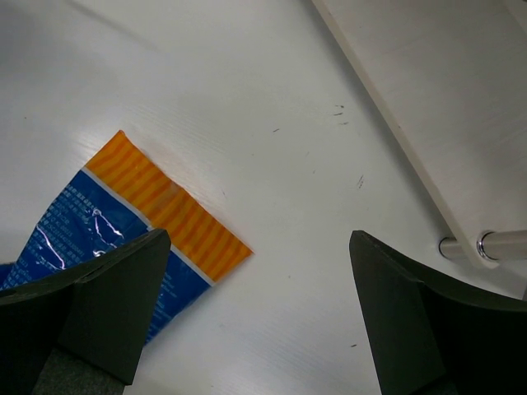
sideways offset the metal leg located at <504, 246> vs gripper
right by 8.4 inches
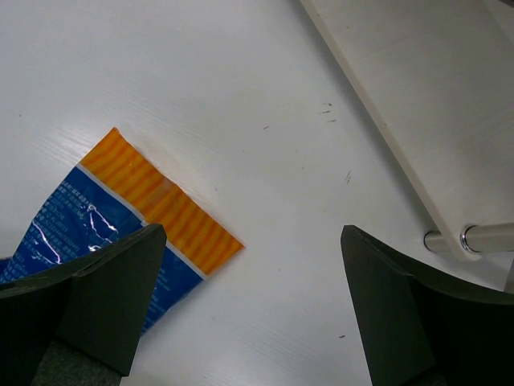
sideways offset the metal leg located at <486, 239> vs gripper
right by 8.3 inches
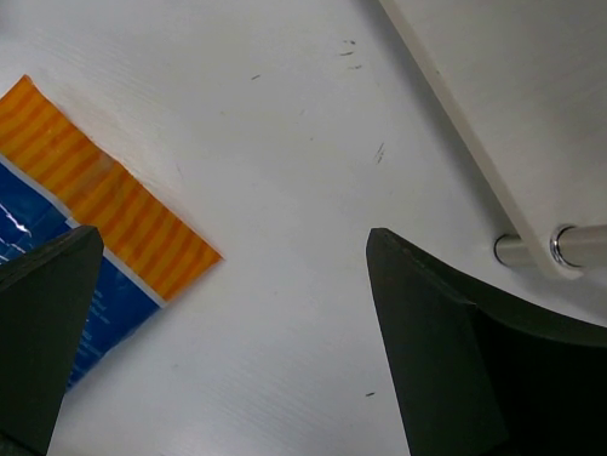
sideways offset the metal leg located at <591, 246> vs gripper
right by 8.4 inches
